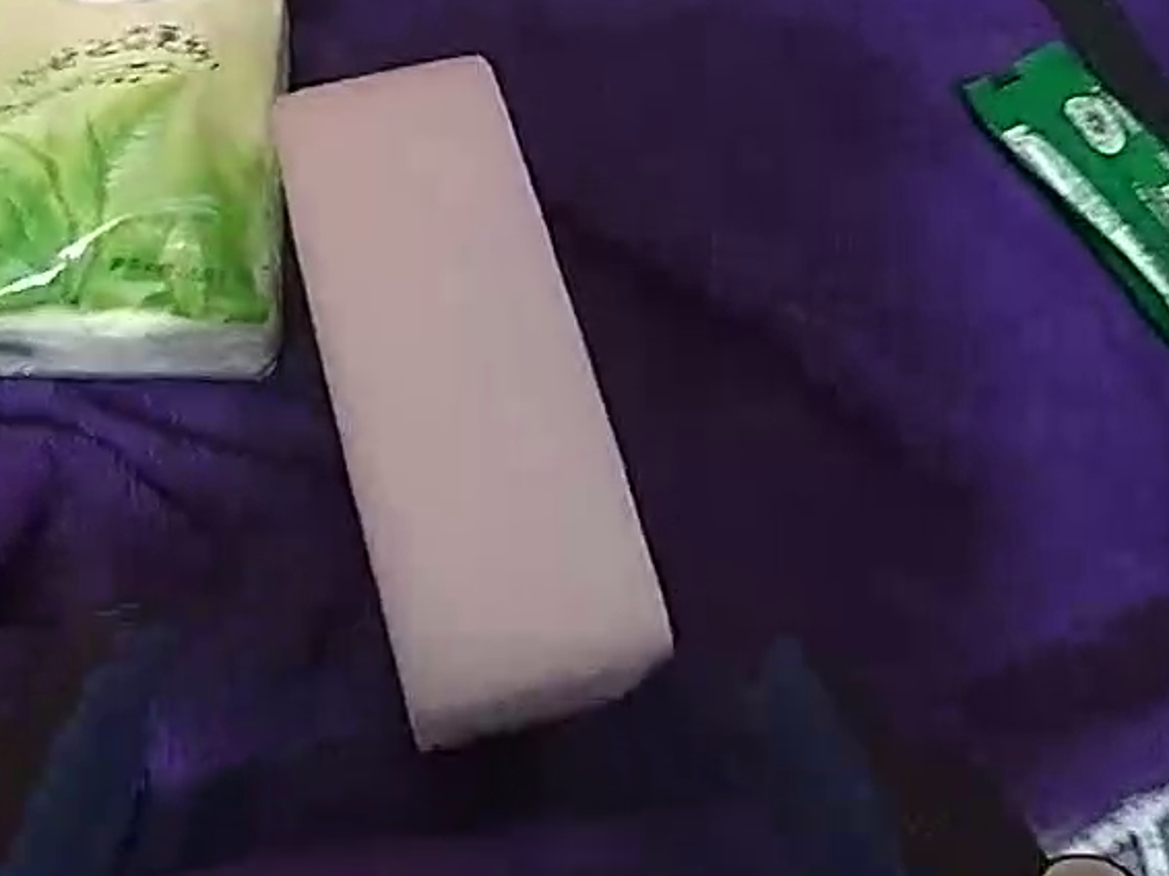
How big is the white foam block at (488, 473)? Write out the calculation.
Actual size ~ 8.1 cm
Opposite edges: (386, 72), (551, 717)
Size in pixels = sqrt((551 - 386)**2 + (717 - 72)**2) = 666 px
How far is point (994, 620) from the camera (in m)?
0.20
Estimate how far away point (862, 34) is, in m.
0.26
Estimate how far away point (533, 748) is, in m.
0.17
